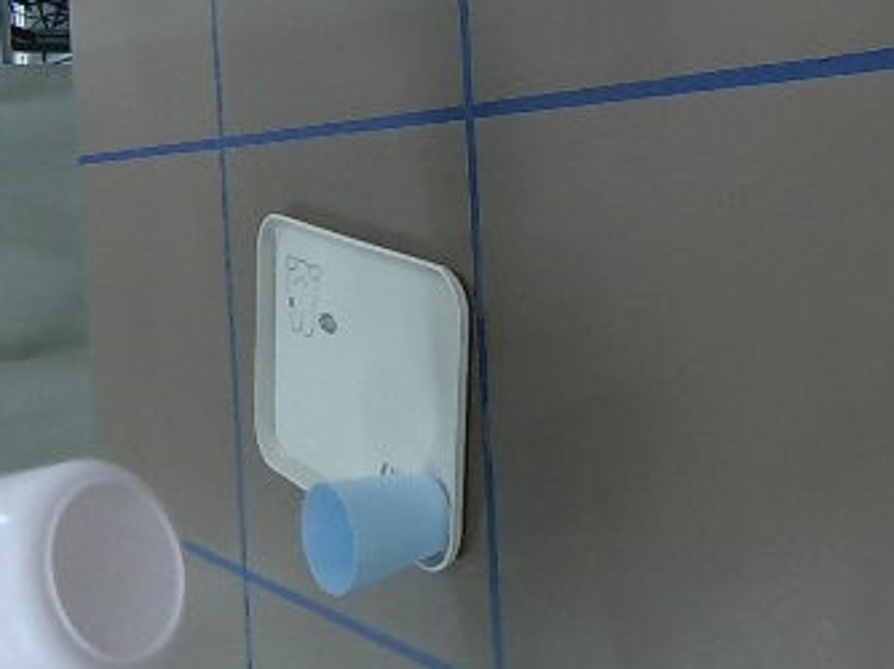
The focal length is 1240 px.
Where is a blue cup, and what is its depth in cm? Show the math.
Location: (373, 528)
Opposite edges: (302, 543), (449, 524)
Size in pixels = √((449 - 302)² + (543 - 524)²) = 148 px
True size ≈ 10.2 cm
Distance = focal length · true size / size in pixels = 1240 · 10.2 / 148 = 85.5 cm
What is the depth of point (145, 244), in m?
1.305
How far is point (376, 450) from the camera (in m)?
0.955
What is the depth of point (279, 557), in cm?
109.4
